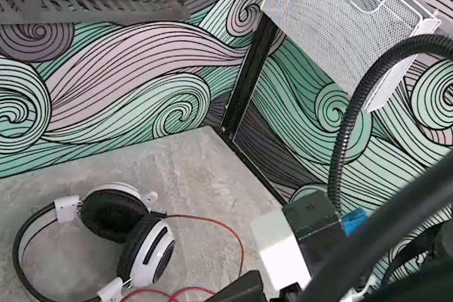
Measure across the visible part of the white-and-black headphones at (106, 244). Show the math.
Physical span ≈ 21.7 cm
Endpoints: (18, 278), (165, 222)
Span in the image = sqrt((165 - 18)^2 + (278 - 222)^2) = 157 px
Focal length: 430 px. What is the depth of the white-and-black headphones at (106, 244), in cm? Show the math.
Distance from the camera = focal length * physical span / span in the image = 430 * 21.7 / 157 = 59.4 cm
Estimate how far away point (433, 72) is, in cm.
68.8
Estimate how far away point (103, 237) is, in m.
0.68
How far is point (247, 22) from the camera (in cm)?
85.2
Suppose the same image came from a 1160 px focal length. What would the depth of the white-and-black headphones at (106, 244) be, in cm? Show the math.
Distance from the camera = focal length * physical span / span in the image = 1160 * 21.7 / 157 = 160.3 cm
